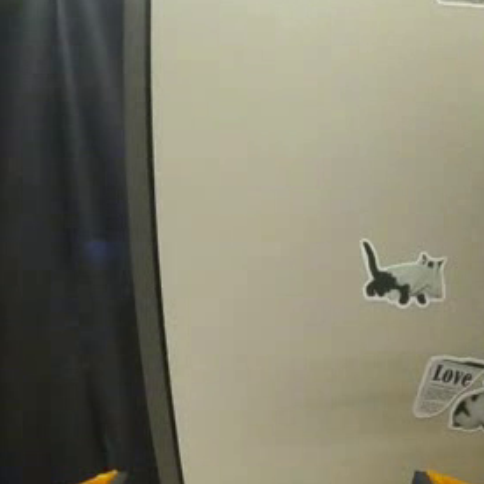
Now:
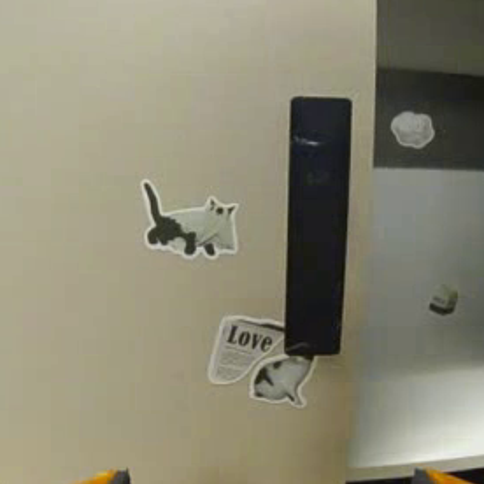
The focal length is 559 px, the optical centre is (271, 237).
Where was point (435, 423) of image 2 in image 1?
out of view
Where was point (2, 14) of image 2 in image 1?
[214, 84]
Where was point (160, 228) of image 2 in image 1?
[377, 282]
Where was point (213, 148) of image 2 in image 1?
[423, 207]
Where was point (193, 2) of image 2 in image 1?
[397, 74]
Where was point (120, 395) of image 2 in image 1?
[328, 431]
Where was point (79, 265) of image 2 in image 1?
[299, 315]
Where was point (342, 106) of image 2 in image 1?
out of view
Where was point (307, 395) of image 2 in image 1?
out of view
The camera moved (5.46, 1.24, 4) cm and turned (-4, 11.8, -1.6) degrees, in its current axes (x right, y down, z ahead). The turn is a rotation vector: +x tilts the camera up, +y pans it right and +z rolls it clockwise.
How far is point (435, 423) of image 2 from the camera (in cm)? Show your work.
In image 1: out of view, so can't triangulate
Depth ≈ 44.5 cm
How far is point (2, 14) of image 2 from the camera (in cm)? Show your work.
In image 1: (214, 84)
Lens distortion: too large to triangulate
Depth ≈ 26.8 cm
